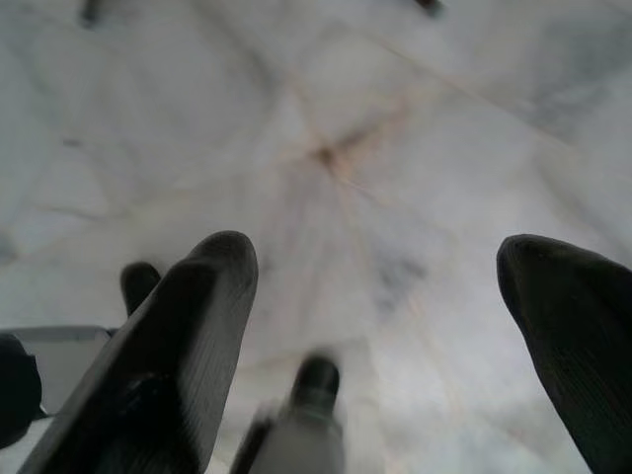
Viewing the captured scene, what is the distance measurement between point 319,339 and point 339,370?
0.060 metres

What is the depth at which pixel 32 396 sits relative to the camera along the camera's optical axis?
336 mm

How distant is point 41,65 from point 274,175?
0.620 m

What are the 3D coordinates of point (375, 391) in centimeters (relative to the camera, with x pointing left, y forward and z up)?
(-9.9, 64.3, -25.9)

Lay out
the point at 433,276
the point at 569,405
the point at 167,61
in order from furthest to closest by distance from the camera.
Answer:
the point at 167,61, the point at 433,276, the point at 569,405

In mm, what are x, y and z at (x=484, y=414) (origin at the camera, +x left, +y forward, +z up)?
(-270, 626, -289)

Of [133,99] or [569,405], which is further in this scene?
[133,99]

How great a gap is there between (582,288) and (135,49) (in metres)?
0.987

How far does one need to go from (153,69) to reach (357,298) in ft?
2.118

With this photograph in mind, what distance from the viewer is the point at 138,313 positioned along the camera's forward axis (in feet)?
0.218

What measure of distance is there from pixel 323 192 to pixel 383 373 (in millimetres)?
318

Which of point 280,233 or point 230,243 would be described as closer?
point 230,243

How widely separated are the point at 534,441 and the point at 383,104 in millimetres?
602

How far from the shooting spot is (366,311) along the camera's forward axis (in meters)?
0.657

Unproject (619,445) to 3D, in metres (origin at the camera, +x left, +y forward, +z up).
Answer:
(-0.048, 0.063, -0.034)

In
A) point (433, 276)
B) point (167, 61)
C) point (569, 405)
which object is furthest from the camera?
point (167, 61)

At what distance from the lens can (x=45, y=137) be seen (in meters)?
0.850

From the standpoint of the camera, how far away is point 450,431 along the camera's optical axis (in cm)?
62.8

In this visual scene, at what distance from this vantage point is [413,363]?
2.107ft

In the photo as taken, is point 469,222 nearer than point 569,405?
No

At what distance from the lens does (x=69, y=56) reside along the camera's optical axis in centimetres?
86.7

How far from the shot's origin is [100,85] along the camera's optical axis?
33.68 inches

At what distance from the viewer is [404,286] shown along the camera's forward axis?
2.152ft
